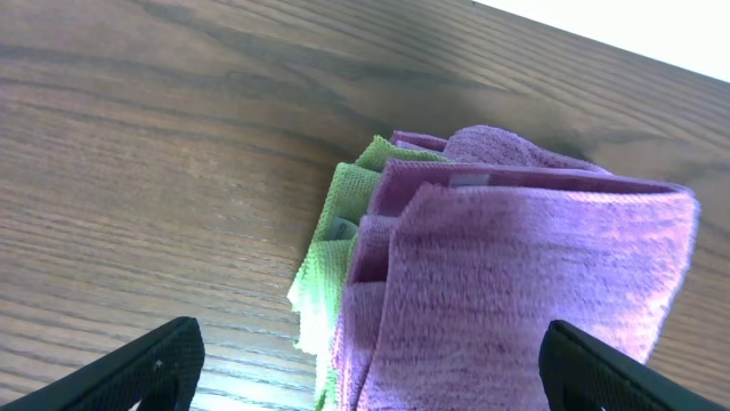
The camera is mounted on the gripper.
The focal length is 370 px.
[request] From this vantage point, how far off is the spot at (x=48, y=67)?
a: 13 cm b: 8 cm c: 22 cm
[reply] c
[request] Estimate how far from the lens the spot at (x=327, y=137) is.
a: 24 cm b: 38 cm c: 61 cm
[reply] a
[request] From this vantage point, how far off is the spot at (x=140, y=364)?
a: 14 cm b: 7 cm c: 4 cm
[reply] b
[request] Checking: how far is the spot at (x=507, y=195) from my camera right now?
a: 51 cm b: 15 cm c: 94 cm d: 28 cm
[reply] b
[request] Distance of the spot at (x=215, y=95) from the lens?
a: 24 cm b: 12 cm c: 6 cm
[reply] a
